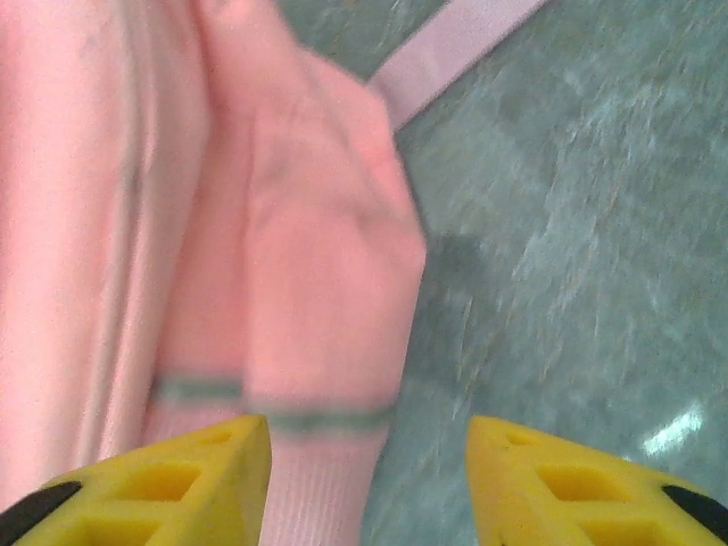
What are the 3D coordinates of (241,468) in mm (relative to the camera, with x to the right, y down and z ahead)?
(-21, 33, 74)

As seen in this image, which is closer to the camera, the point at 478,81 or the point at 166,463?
the point at 166,463

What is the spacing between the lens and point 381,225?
7.23 inches

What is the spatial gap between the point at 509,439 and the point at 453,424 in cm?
13.0

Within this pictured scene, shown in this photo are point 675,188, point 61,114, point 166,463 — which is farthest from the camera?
point 675,188

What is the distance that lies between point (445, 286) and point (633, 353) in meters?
0.083

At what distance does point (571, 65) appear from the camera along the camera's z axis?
7.43 inches

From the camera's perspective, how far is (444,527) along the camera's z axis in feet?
0.665

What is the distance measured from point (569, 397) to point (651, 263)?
2.61 inches

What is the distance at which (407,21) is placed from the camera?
0.660ft

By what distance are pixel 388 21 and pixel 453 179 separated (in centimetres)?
7.9

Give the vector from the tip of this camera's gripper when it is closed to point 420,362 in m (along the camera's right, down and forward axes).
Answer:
(0.023, 0.007, 0.110)

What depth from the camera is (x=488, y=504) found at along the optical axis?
7.9cm

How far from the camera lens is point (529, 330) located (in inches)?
7.65

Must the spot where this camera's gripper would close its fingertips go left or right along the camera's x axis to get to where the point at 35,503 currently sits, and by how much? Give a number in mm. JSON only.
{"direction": "left", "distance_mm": 45}

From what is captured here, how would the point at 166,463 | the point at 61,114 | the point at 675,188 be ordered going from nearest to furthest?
the point at 166,463, the point at 61,114, the point at 675,188

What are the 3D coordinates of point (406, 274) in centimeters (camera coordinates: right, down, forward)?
(1.6, 0.2, 18.3)

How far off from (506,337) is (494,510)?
127mm

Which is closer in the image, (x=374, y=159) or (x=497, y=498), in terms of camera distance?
(x=497, y=498)

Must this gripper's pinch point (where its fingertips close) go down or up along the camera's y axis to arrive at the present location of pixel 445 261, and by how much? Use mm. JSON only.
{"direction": "up", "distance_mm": 39}

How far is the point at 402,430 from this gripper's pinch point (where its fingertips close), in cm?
12.0

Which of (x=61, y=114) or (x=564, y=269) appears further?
(x=564, y=269)

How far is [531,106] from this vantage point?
0.631 feet

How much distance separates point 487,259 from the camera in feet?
0.646

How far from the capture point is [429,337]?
203 millimetres

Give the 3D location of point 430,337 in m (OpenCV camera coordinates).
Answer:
(0.028, 0.031, 0.202)
